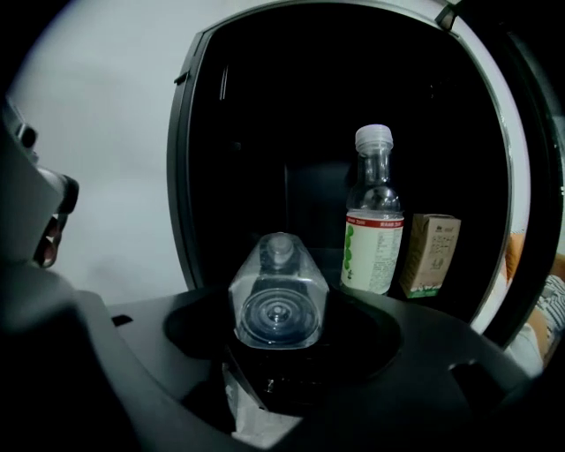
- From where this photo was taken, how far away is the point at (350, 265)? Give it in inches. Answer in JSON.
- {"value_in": 5.2}
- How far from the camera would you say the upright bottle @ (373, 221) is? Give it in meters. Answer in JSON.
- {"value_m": 0.109}
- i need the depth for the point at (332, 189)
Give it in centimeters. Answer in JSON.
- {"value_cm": 32.2}
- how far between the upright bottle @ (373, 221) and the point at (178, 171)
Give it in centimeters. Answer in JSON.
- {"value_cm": 18.2}
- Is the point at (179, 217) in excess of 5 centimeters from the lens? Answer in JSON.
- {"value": true}
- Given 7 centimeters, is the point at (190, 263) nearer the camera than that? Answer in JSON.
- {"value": false}
